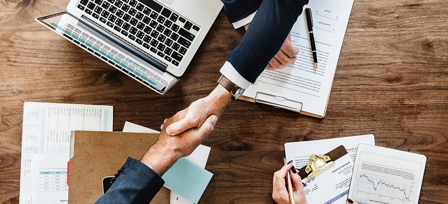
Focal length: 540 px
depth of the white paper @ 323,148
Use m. 1.307 metres from the camera.
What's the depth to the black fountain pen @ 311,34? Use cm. Somewhere near 128.5 centimetres.
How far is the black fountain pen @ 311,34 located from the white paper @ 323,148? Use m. Best guess: 0.276 metres.
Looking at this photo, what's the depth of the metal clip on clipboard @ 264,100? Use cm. It's about 129.2 centimetres away.
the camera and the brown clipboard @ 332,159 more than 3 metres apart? No.
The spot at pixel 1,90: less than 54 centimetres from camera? No.
